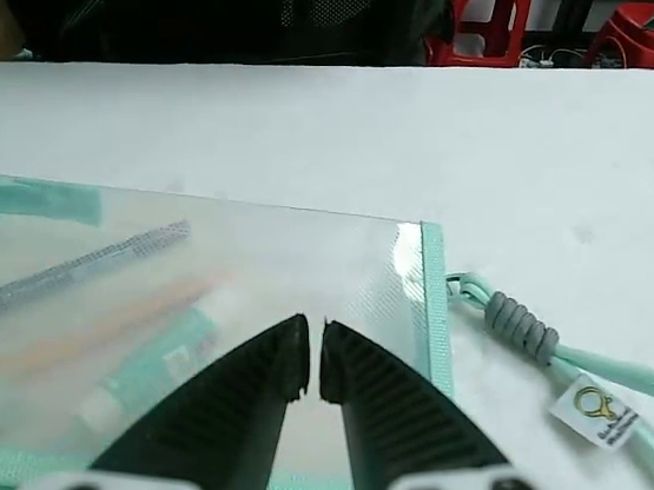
<question>Depth estimate for the spot at 613,46, please. A rough figure will do.</question>
<answer>1315 millimeters.</answer>
<question>the spot at 585,461 or the spot at 583,189 nearer to camera</question>
<answer>The spot at 585,461.</answer>
<question>Give the depth of the spot at 476,103 relative to the camera. A rough figure will do.</question>
<answer>401 millimeters.</answer>
<question>The spot at 636,40 or the spot at 561,285: which one is nearer the camera?</question>
<answer>The spot at 561,285.</answer>
<question>From the spot at 476,103, how far is the spot at 585,461? A rough figure will do.</question>
<answer>273 millimeters.</answer>
